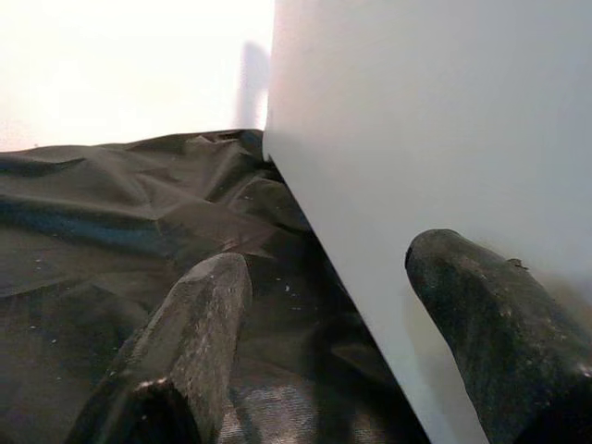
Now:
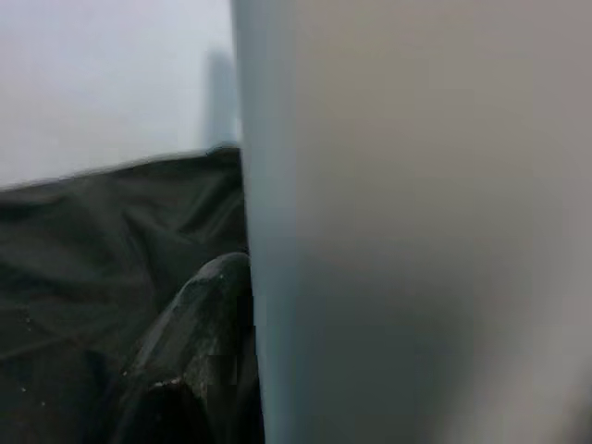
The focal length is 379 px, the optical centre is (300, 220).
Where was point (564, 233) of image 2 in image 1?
out of view
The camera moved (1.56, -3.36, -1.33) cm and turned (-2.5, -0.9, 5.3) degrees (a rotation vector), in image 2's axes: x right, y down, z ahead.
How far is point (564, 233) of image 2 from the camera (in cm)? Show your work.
Same point in image 1: out of view, so can't triangulate
Estimated depth ~ 10.7 cm
